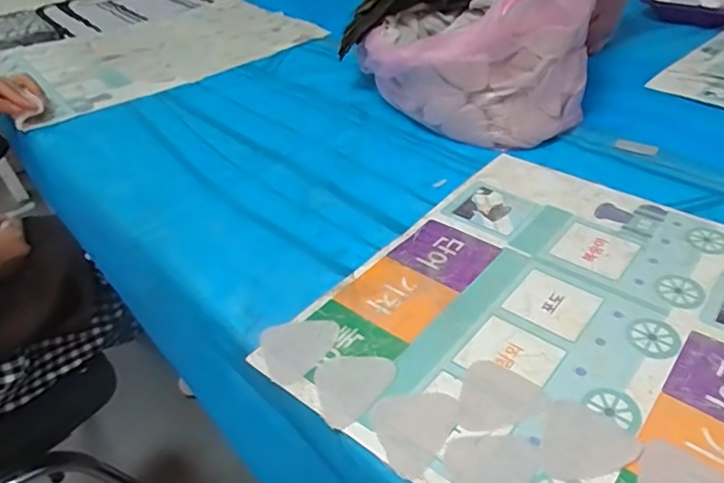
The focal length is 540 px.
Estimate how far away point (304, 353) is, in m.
0.425
